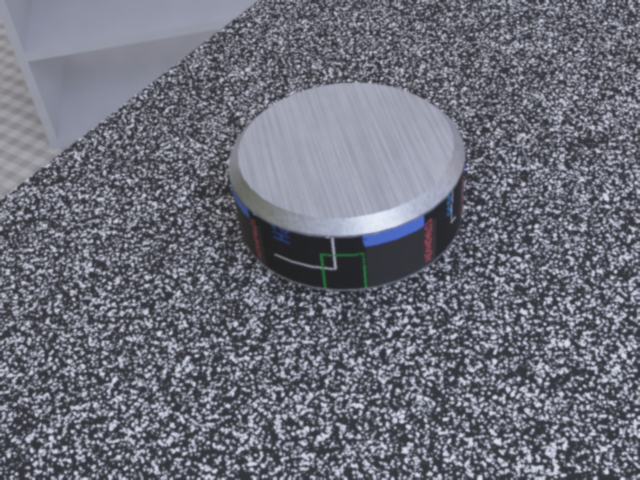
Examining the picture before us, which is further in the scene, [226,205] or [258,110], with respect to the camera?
[258,110]

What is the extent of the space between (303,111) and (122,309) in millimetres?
99

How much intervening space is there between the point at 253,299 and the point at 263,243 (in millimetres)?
21

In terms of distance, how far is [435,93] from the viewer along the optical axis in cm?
38.2

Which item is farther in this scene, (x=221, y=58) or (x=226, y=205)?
(x=221, y=58)

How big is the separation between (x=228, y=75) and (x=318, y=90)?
9.0 centimetres

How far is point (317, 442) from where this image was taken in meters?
0.259

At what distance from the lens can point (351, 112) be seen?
1.043 ft

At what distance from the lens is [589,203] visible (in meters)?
0.323

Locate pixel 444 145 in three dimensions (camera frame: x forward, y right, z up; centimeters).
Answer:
(29.9, 4.4, 3.3)

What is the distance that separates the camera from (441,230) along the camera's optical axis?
295 mm

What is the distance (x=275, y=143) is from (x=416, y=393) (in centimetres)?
10.3

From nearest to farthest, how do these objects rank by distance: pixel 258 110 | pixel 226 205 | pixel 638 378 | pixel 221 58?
pixel 638 378 → pixel 226 205 → pixel 258 110 → pixel 221 58

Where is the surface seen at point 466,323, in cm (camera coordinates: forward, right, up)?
(28.7, 4.9, -2.8)

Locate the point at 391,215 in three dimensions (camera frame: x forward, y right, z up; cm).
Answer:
(27.8, 2.3, 0.8)

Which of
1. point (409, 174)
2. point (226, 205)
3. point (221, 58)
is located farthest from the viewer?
point (221, 58)

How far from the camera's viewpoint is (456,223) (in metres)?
0.306

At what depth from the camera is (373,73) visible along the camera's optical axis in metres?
0.397

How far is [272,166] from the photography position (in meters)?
0.299

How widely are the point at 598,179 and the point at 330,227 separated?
0.392ft

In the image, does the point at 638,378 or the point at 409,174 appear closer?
the point at 638,378

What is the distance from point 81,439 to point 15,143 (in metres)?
1.409

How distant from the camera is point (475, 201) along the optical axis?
0.329 meters
